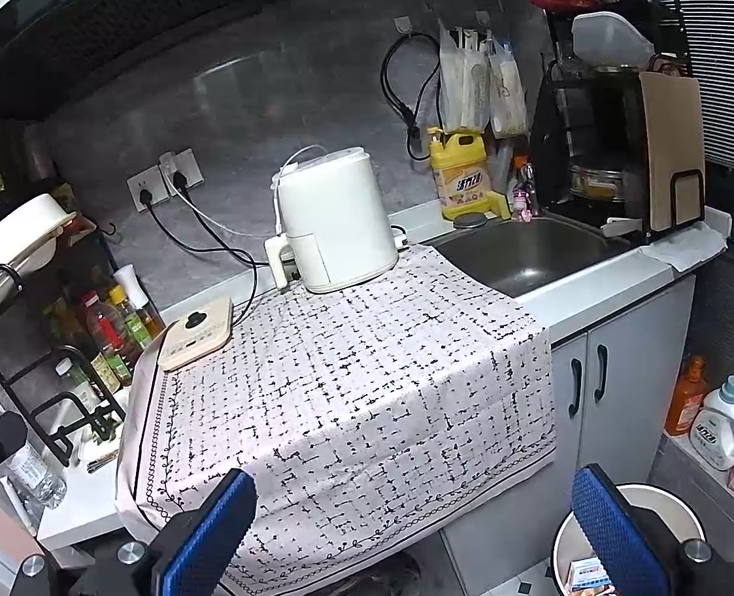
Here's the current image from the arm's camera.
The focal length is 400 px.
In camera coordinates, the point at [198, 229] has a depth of 893 millimeters.
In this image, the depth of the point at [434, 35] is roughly 851 millimeters.
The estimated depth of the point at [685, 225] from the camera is 644 millimeters.
